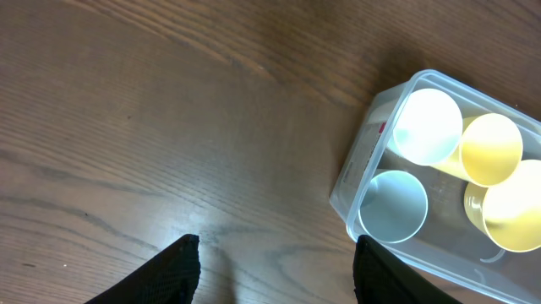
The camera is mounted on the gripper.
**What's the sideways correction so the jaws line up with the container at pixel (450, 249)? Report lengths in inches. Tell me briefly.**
Maybe 10.2in right.

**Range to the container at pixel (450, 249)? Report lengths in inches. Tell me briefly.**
15.5in or so.

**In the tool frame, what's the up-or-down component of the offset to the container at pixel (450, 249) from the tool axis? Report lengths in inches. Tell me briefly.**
Just 9.0in down.

